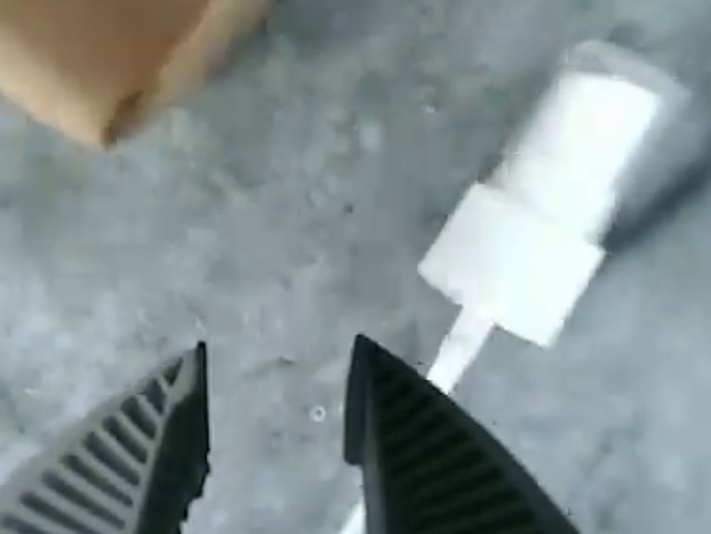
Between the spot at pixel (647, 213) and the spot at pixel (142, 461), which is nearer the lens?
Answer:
the spot at pixel (142, 461)
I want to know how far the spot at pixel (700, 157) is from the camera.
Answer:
14.1 cm
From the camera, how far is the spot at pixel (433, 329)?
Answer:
14.8 cm
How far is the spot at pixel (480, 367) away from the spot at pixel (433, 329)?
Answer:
1.1 cm
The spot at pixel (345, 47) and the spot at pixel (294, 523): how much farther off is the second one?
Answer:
2.3 cm
